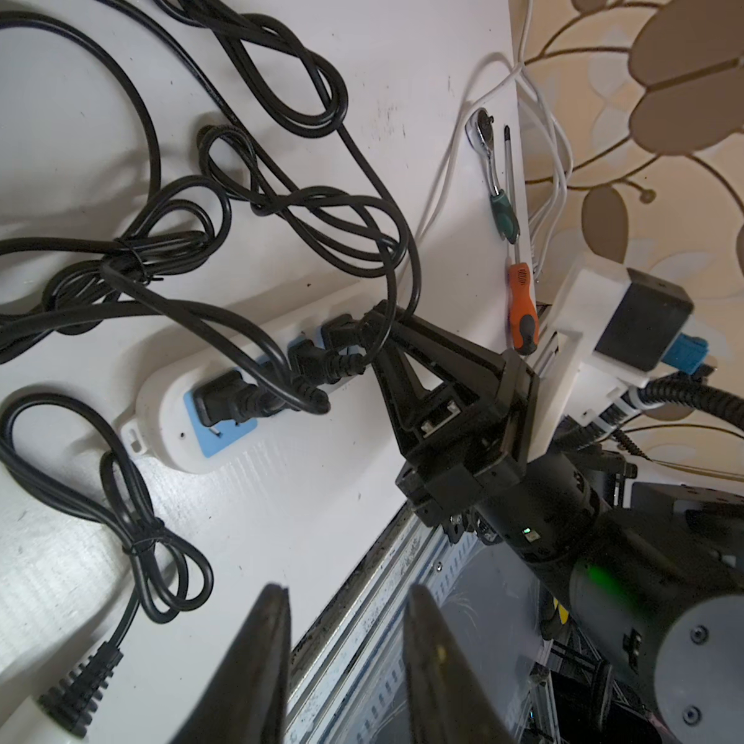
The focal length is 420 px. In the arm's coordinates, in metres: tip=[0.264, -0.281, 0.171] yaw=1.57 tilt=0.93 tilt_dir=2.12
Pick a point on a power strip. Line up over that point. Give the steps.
Power strip: pixel (165, 432)
Spot straight below the gripper: (106, 479)
Gap right in the image ≈ 0.019 m
Gap up in the image ≈ 0.020 m
Image right, in the arm's axes = (cos(yaw), sin(yaw)) = (cos(1.57), sin(1.57)) = (0.001, 1.000)
Image up, in the arm's axes = (-sin(yaw), cos(yaw)) = (-1.000, 0.001)
Move = gap right * image right + gap up * image up = 0.019 * (0.001, 1.000) + 0.020 * (-1.000, 0.001) = (-0.020, 0.019) m
New position = tip + move = (0.264, -0.281) + (-0.020, 0.019) = (0.244, -0.262) m
Length of the move = sqrt((-0.020)^2 + 0.019^2) = 0.028 m
Lined up before the move (within 0.02 m)? 0.028 >= 0.02, so no
